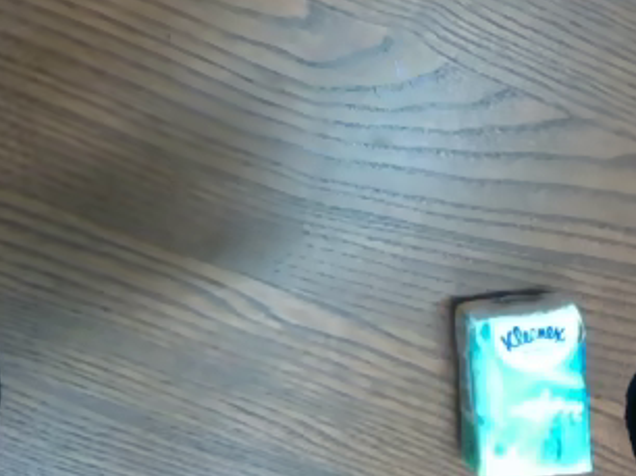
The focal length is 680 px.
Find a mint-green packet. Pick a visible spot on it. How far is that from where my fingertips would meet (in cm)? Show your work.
Where the fingertips would meet: at (300, 376), depth ≈ 9.5 cm
Mint-green packet: at (518, 331), depth ≈ 28.5 cm
Ahead = object depth − fingertip depth = 28.5 − 9.5 = 19.0 cm
Right of the fingertips ≈ 9.0 cm
Down from the fingertips ≈ 4.8 cm
Total distance = √(ahead² + right² + down²) = √(19.0² + 9.0² + 4.8²) = 21.6 cm
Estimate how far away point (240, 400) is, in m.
0.30
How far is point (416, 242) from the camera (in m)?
0.30
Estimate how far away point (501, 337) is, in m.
0.28
